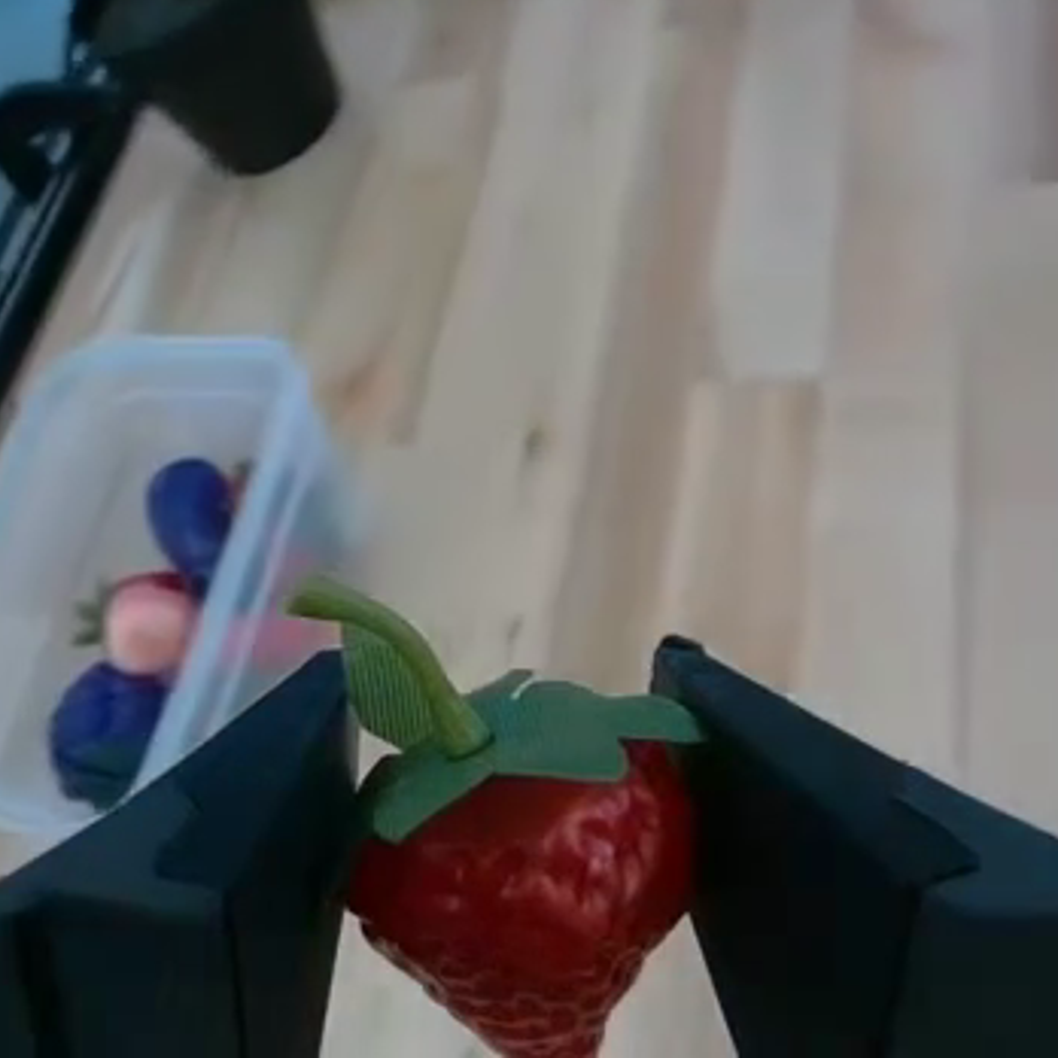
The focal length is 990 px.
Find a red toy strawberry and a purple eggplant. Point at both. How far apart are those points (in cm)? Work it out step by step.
Red toy strawberry: at (524, 874), depth ≈ 8.1 cm
Purple eggplant: at (193, 497), depth ≈ 39.1 cm
Offset in the image plane ≈ 10.2 cm
Depth offset = 39.1 - 8.1 = 31.0 cm
Straight-line distance = sqrt(offset in the image plane^2 + depth offset^2) = sqrt(10.2^2 + 31.0^2) = 32.6 cm
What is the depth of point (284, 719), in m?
0.09
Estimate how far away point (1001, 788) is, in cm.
26.4
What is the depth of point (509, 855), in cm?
8.2
